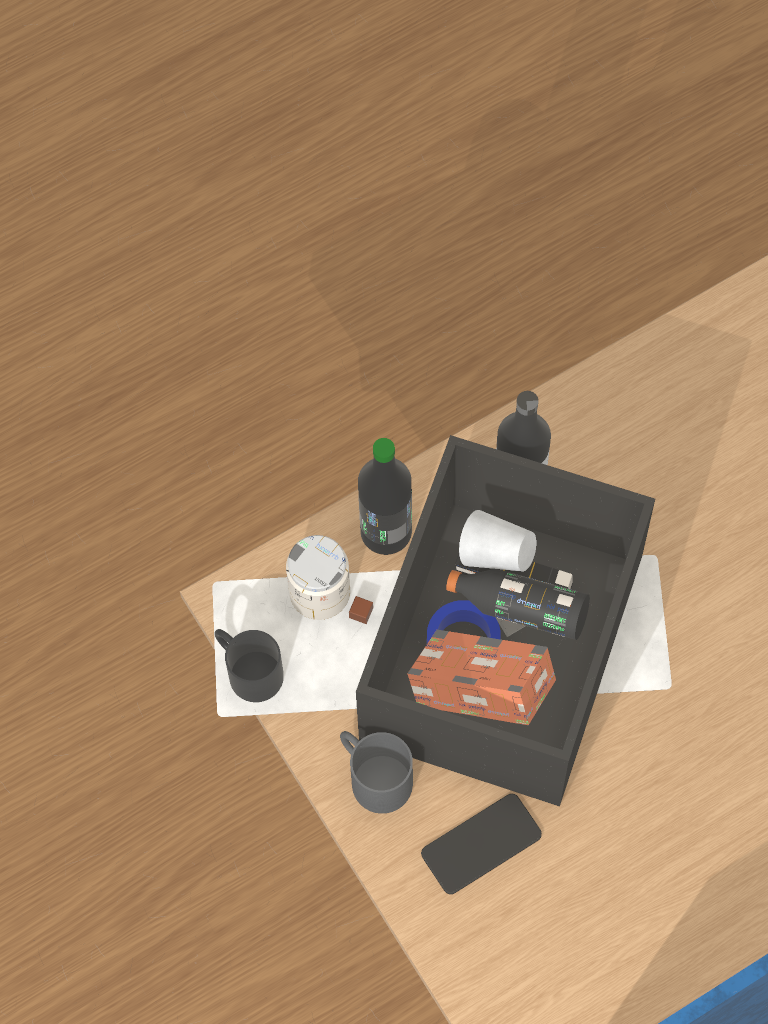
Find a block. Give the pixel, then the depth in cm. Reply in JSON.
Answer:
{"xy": [361, 610], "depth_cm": 359.0}

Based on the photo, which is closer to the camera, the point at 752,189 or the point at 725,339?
the point at 725,339

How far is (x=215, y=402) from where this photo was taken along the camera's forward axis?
4.548 meters

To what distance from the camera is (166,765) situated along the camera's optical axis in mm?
4284

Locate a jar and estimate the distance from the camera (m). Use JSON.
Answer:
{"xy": [318, 577], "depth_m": 3.507}

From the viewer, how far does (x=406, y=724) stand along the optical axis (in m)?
3.397

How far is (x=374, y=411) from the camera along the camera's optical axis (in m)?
4.538

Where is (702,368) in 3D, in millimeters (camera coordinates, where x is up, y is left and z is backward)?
(217, -483, -3763)

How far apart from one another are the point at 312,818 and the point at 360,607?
763 mm

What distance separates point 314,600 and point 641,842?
1.879 feet

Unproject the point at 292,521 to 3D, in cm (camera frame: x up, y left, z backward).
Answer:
(-1.7, 16.4, -445.6)

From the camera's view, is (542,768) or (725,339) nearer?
(542,768)

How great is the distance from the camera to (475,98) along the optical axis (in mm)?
4791

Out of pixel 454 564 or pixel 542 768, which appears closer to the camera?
pixel 542 768

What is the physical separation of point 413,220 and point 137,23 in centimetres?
69.7

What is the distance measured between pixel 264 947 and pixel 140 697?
495mm

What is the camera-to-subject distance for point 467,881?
136.01 inches

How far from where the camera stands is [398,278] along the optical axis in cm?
464.2

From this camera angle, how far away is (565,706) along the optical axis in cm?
355.6
